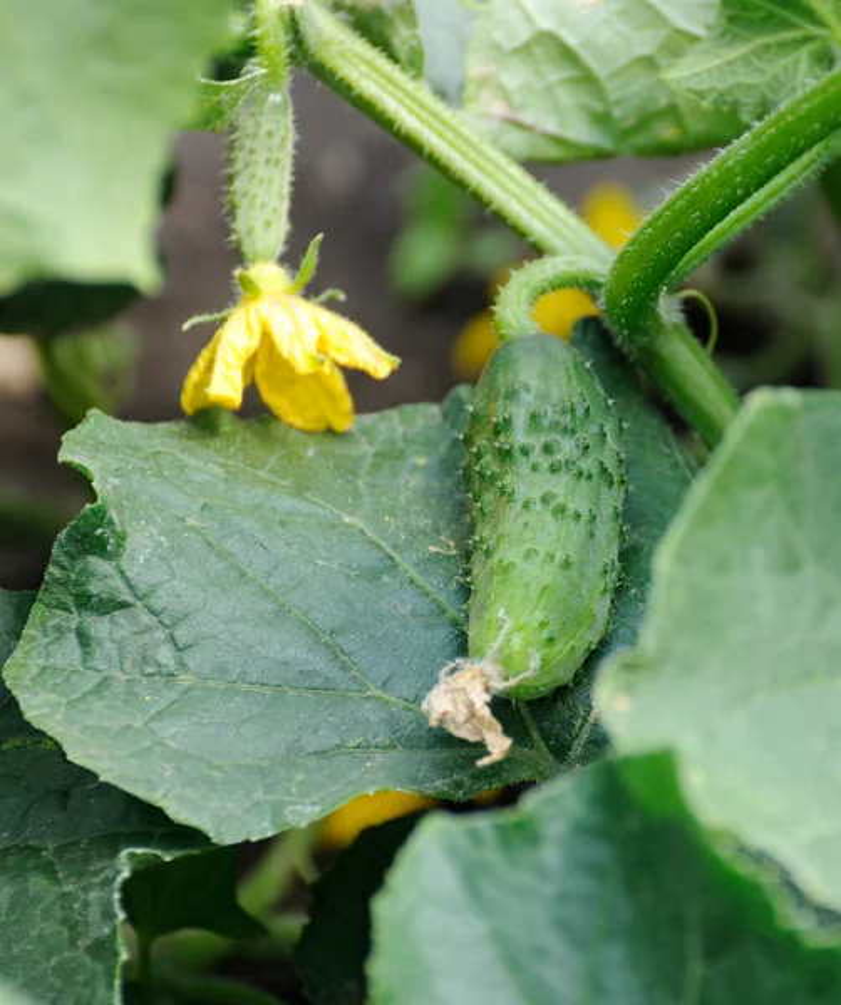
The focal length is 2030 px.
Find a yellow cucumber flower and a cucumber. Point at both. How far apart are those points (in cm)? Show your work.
Yellow cucumber flower: pixel (283, 354), depth ≈ 44.6 cm
Cucumber: pixel (533, 533), depth ≈ 42.3 cm
Gap in the image plane ≈ 6.6 cm
Depth gap = 44.6 − 42.3 = 2.3 cm
Distance = √(gap in the image plane² + depth gap²) = √(6.6² + 2.3²) = 7.0 cm
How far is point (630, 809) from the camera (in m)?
0.343
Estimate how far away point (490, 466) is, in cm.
44.0
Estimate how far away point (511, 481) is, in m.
0.432
